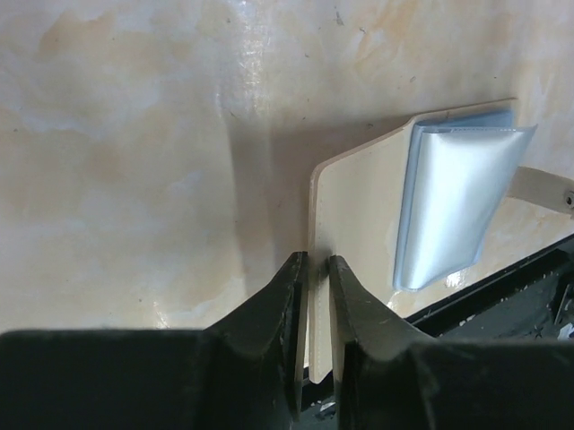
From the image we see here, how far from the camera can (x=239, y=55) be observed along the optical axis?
0.13 metres

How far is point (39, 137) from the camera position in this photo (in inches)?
4.64

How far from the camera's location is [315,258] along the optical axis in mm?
145

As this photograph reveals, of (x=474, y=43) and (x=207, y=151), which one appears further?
(x=474, y=43)

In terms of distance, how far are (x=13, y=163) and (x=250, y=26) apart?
0.274 ft

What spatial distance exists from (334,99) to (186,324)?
11.4 cm

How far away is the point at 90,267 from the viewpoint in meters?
0.14

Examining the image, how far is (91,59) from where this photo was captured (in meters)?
0.12

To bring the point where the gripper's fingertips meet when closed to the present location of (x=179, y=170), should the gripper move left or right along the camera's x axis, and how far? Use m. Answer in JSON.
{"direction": "left", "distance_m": 0.049}

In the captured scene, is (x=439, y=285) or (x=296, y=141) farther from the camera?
(x=439, y=285)

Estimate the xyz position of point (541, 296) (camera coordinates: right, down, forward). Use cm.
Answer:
(23.0, 7.4, 33.2)

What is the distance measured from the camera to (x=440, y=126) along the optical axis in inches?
7.10

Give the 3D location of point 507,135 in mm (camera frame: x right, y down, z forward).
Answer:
(116, -42, 194)

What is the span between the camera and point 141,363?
32mm

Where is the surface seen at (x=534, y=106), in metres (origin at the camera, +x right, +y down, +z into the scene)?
(0.146, -0.064, 0.216)

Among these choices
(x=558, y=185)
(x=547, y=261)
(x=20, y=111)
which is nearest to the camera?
(x=20, y=111)

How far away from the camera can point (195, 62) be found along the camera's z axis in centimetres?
12.7

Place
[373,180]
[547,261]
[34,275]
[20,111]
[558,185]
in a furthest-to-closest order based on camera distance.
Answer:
[547,261]
[558,185]
[373,180]
[34,275]
[20,111]

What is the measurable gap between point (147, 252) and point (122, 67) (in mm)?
65

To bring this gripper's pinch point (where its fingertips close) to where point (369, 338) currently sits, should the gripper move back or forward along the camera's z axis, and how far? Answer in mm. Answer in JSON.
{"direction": "back", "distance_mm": 78}

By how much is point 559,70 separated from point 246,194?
197mm

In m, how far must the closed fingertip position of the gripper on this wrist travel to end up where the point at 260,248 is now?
0.03

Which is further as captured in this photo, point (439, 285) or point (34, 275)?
point (439, 285)

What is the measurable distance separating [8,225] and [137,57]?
6.5 centimetres

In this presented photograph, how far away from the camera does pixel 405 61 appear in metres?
0.16

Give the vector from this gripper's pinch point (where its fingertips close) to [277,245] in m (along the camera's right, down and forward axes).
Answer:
(-0.015, -0.006, 0.026)

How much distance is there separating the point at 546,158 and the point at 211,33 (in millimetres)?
230
